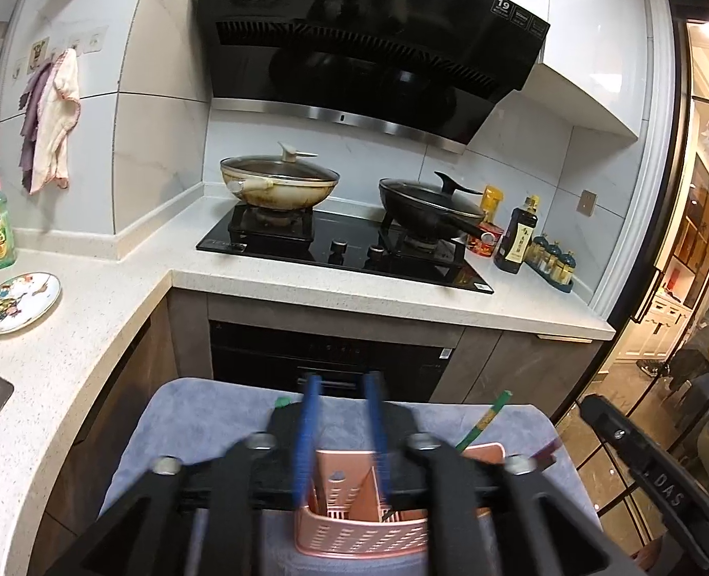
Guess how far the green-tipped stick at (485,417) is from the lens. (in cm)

Somewhere near 23.6 cm.

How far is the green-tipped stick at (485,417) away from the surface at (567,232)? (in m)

Estimated: 1.218 m.

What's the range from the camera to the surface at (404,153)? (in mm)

About 1065 mm.

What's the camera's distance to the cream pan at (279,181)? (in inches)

Estimated at 26.3 in.

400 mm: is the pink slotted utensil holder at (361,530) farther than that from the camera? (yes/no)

No

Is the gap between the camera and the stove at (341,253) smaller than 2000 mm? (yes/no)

Yes

